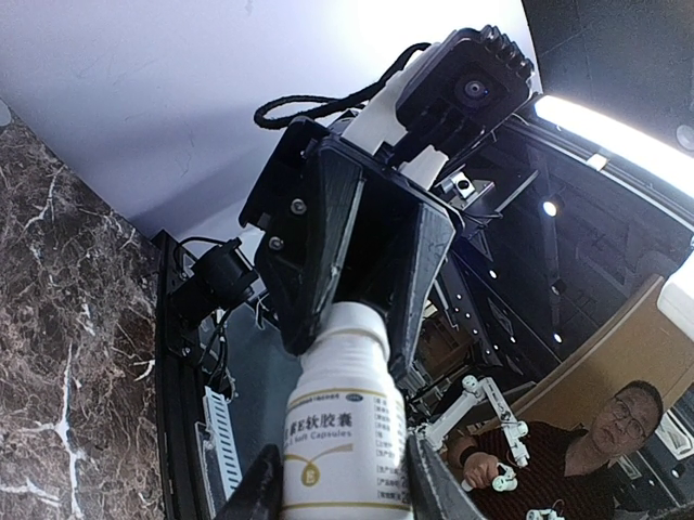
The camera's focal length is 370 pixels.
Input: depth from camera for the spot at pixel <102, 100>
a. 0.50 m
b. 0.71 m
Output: a
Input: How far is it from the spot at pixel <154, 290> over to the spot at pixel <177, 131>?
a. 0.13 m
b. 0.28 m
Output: b
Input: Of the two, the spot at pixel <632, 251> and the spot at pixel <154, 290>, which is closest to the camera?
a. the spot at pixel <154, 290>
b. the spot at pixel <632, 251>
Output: a
